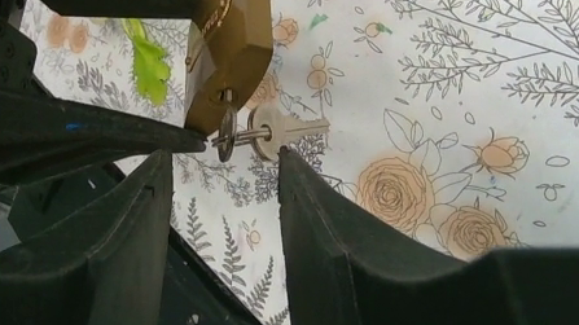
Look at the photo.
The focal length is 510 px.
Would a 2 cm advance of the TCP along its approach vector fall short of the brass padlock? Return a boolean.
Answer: True
